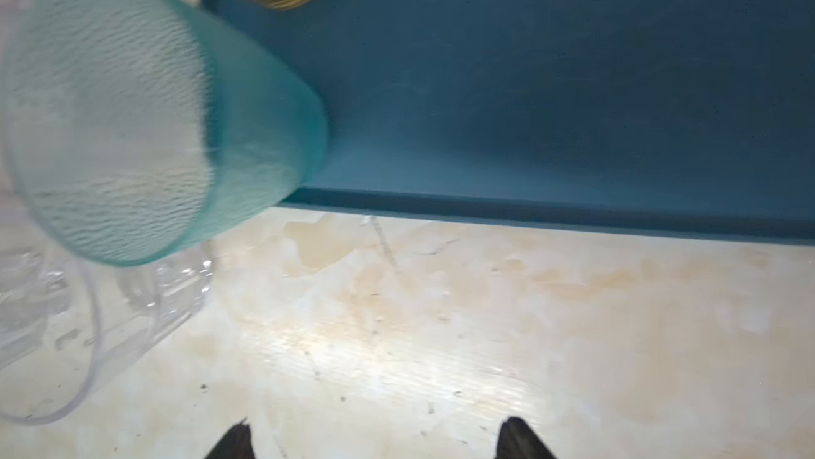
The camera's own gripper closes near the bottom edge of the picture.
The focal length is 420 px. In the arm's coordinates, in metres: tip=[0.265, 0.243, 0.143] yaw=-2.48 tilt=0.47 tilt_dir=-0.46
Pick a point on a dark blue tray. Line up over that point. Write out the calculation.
Dark blue tray: pixel (666, 40)
Going straight down, the gripper lands at: (433, 300)
Error right in the image: about 0.107 m
Error up in the image: about 0.121 m
Image right, in the arm's axes = (cos(yaw), sin(yaw)) = (cos(-2.48), sin(-2.48)) = (-0.789, -0.614)
Image up, in the arm's axes = (-sin(yaw), cos(yaw)) = (0.614, -0.789)
Move = error right * image right + error up * image up = 0.107 * (-0.789, -0.614) + 0.121 * (0.614, -0.789) = (-0.010, -0.161) m
Target = tip + move = (0.265, 0.243) + (-0.010, -0.161) = (0.255, 0.082) m
Length of the move = sqrt((-0.010)^2 + (-0.161)^2) = 0.161 m
Already lined up (within 0.02 m)? 0.161 >= 0.02, so no
